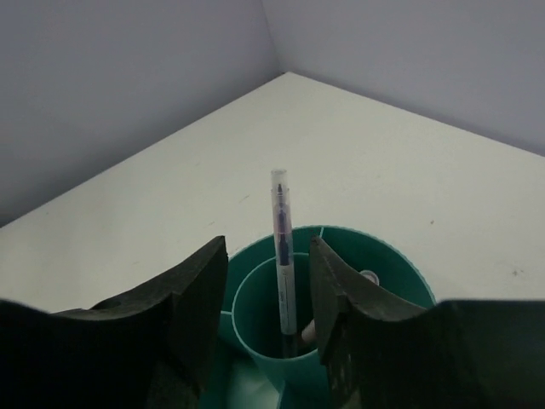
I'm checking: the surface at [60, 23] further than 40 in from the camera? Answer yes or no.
No.
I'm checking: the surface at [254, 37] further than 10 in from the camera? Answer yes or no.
Yes.
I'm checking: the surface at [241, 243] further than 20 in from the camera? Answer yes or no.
No.
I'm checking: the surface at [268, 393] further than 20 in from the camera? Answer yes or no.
No.
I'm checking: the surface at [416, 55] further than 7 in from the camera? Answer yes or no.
Yes.
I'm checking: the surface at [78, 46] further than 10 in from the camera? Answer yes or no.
Yes.
